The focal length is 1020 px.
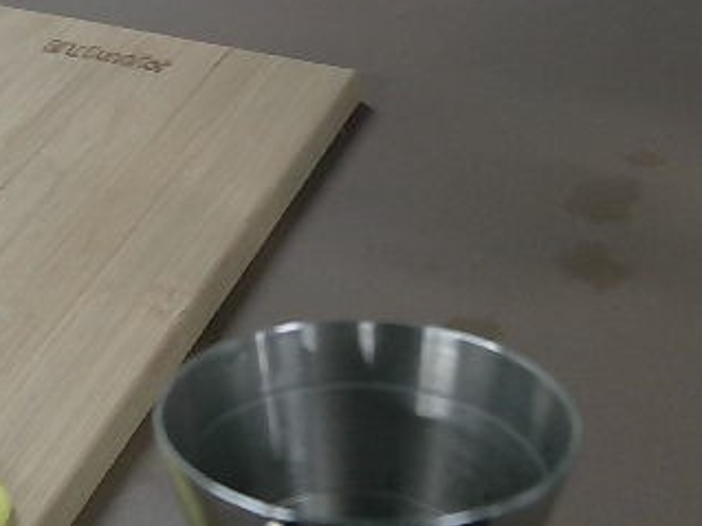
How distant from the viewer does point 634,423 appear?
324mm

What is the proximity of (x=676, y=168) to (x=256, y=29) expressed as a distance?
0.694ft

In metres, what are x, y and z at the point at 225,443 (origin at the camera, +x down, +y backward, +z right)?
(0.023, -0.132, -0.016)

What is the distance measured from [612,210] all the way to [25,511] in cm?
23.2

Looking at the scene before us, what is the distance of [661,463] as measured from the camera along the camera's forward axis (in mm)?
314

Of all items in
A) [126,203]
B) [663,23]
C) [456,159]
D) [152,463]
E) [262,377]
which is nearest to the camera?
[262,377]

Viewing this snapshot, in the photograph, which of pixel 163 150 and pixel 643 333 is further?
pixel 163 150

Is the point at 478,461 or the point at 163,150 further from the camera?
the point at 163,150

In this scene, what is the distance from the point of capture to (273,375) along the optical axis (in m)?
0.138

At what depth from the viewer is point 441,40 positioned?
0.475 meters

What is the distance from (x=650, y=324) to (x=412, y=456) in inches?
8.81

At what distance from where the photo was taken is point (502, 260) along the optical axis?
1.235 feet

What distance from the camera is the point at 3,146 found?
0.425 meters

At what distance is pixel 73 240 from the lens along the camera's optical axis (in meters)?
0.381

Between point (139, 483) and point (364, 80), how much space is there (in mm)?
216

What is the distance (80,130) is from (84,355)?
0.125 metres

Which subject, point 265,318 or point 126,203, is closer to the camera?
point 265,318

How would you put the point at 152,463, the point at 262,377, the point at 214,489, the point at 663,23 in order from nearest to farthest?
the point at 214,489 → the point at 262,377 → the point at 152,463 → the point at 663,23

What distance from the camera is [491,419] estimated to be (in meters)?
0.140

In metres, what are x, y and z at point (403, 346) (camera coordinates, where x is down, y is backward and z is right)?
(0.012, -0.146, 0.007)

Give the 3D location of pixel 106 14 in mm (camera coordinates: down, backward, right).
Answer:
(-130, -523, -128)

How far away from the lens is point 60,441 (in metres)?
0.318

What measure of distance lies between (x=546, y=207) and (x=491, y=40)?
0.370 ft
